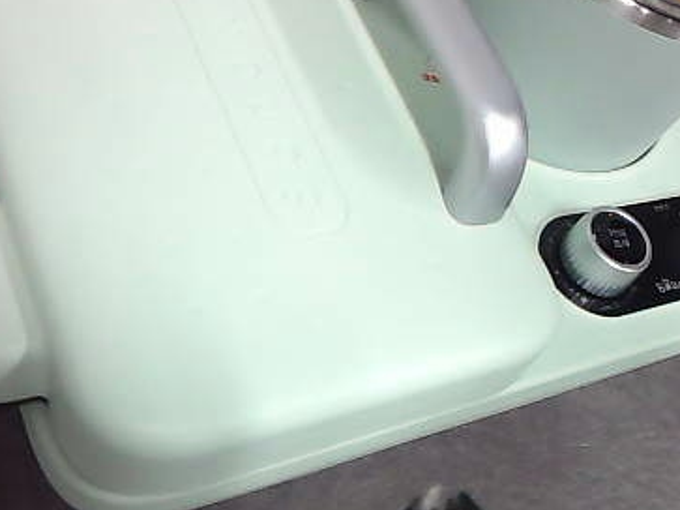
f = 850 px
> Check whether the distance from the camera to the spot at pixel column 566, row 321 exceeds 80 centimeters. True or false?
False
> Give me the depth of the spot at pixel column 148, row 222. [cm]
25.5 centimeters
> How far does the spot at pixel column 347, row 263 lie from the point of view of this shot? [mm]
267 millimeters
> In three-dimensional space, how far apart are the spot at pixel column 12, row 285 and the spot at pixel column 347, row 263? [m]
0.093 meters
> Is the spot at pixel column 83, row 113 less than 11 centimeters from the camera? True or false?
False
